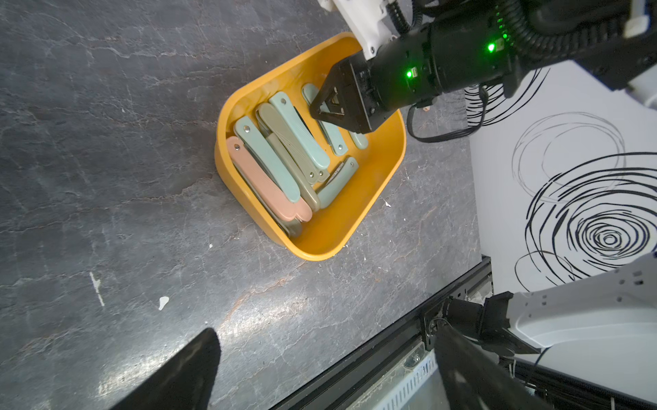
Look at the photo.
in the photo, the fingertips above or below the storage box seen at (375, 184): below
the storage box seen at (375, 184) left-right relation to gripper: right
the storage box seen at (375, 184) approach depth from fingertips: 0.20 meters
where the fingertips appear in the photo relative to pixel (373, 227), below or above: below
